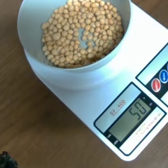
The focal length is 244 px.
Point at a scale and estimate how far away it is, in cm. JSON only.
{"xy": [150, 33], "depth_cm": 30.1}
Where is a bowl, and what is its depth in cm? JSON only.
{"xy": [30, 7], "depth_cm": 27.0}
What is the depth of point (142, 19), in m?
0.307
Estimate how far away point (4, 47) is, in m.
0.341
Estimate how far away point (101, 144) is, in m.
0.294
